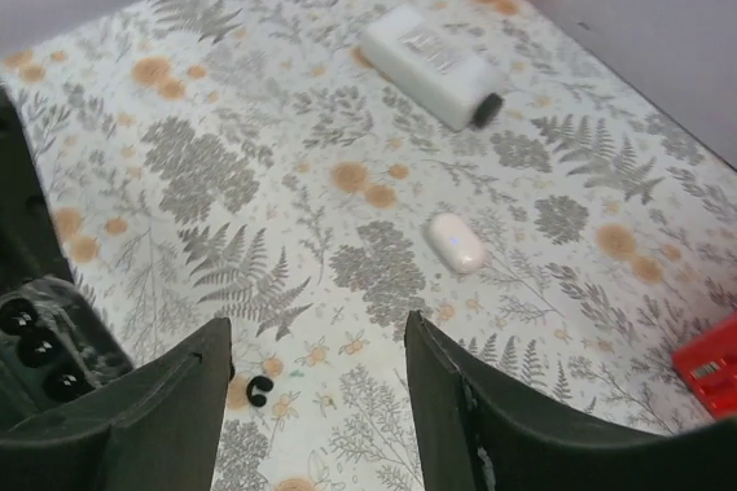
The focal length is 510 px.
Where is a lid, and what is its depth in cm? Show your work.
Location: (491, 105)
Opposite edges: (473, 124), (500, 97)
Size in pixels = √((500 - 473)² + (124 - 97)²) = 38 px
True size ≈ 4.1 cm
Depth = focal length × true size / size in pixels = 510 × 4.1 / 38 = 55.0 cm
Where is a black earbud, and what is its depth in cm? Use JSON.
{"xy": [263, 384], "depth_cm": 45.2}
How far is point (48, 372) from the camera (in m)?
0.199
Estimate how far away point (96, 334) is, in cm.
19.3
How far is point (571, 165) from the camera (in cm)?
56.8
